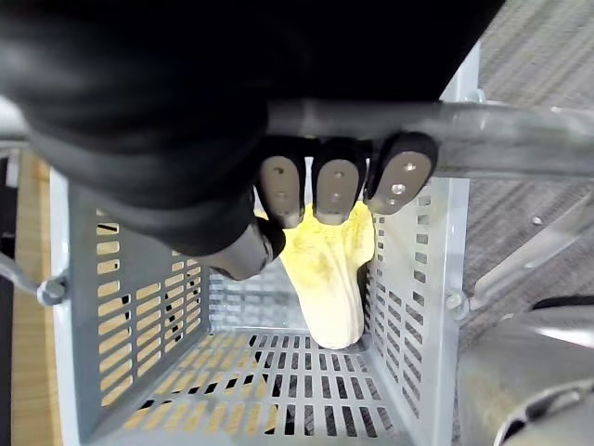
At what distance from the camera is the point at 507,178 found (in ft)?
0.27

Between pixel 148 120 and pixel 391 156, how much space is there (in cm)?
5.6

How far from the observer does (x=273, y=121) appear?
0.07m

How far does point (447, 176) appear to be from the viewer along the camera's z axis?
8.4 cm

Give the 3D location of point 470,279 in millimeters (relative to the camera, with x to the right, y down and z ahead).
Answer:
(123, 31, 190)

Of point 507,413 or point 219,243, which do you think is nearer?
point 219,243

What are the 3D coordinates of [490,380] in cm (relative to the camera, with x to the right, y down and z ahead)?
(12.0, 8.7, 16.6)

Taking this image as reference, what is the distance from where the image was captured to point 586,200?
124 millimetres

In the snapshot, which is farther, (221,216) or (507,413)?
(507,413)

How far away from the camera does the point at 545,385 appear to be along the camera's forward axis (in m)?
0.15

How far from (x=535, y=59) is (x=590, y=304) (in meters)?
0.16

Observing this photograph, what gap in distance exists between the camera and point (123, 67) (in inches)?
1.52

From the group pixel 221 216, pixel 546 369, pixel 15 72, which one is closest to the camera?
pixel 15 72

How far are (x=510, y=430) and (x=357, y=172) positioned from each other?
6.98 inches

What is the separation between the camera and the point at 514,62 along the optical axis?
191mm

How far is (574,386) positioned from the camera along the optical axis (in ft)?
0.47

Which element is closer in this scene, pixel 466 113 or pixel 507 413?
pixel 466 113

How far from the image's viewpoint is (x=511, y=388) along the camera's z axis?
0.514 ft

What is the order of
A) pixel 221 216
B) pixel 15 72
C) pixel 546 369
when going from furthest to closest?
pixel 546 369
pixel 221 216
pixel 15 72

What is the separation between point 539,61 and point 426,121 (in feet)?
0.65

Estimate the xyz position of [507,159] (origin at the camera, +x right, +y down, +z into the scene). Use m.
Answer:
(0.058, -0.020, 0.075)
